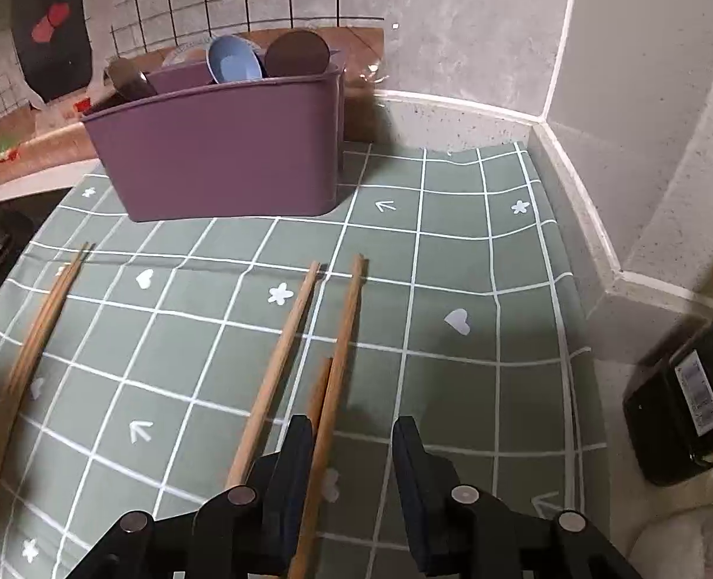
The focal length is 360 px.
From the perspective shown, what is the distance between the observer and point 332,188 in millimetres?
246

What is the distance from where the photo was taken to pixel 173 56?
27.8cm

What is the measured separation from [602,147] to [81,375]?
1.143ft

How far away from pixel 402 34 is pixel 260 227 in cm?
20.4

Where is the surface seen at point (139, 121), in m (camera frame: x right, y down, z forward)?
(-0.141, -0.116, 0.189)

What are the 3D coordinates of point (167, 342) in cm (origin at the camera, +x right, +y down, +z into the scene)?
(-10.8, 2.8, 18.4)

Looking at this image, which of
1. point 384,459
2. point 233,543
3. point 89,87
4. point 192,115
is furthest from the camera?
point 89,87

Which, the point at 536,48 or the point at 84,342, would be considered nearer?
the point at 84,342

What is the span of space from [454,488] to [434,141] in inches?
11.93

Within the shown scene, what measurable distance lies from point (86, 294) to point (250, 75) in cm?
19.9

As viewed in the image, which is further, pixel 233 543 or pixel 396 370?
pixel 396 370

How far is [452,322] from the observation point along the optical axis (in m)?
0.192

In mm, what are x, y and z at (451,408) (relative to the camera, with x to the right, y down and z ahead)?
(46, 56, 161)

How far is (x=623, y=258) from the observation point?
0.490 ft

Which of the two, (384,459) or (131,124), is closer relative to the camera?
(384,459)

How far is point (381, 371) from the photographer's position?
174 mm

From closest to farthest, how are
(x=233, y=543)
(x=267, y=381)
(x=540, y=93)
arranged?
1. (x=233, y=543)
2. (x=267, y=381)
3. (x=540, y=93)

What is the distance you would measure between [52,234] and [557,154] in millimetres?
445

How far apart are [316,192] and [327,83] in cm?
8.0

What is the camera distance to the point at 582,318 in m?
0.163

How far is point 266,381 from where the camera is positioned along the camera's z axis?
0.557 ft

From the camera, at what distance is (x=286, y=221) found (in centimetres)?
25.3

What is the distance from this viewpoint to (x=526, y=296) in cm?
19.2
